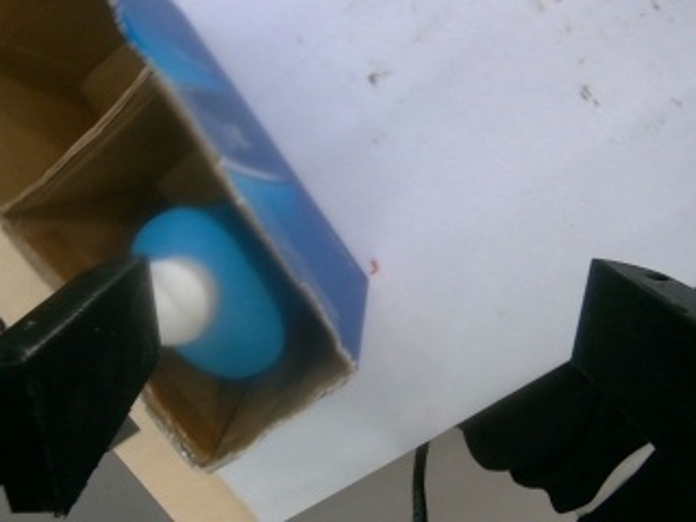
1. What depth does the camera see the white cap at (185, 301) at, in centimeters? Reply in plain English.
The distance between the lens and the white cap at (185, 301) is 16.8 centimeters.
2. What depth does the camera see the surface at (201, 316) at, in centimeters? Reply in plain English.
The distance between the lens and the surface at (201, 316) is 17.2 centimeters.
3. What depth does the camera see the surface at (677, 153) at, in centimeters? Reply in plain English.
The distance between the lens and the surface at (677, 153) is 33.6 centimeters.
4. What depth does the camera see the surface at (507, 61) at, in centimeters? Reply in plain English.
The distance between the lens and the surface at (507, 61) is 32.9 centimeters.
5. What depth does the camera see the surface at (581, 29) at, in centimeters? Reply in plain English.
The distance between the lens and the surface at (581, 29) is 32.3 centimeters.
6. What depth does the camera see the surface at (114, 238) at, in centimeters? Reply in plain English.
The distance between the lens and the surface at (114, 238) is 26.4 centimeters.
